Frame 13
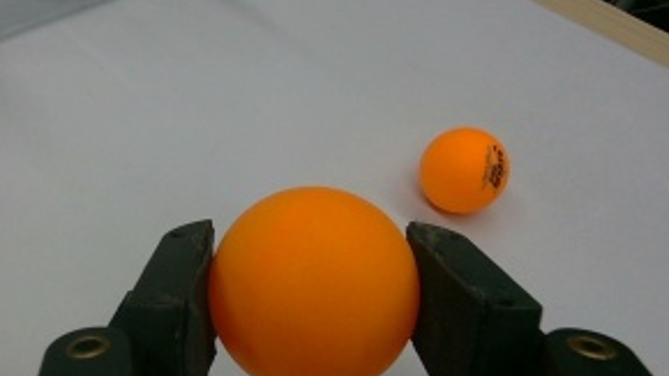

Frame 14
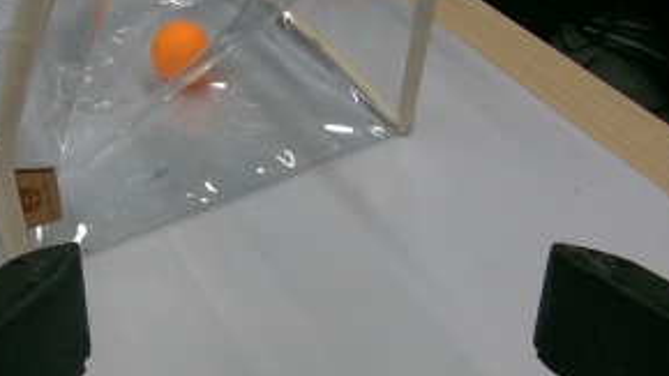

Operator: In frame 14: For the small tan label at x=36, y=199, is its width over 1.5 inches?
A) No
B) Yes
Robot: A) No
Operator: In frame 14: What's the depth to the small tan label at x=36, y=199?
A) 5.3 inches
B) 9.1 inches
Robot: B) 9.1 inches
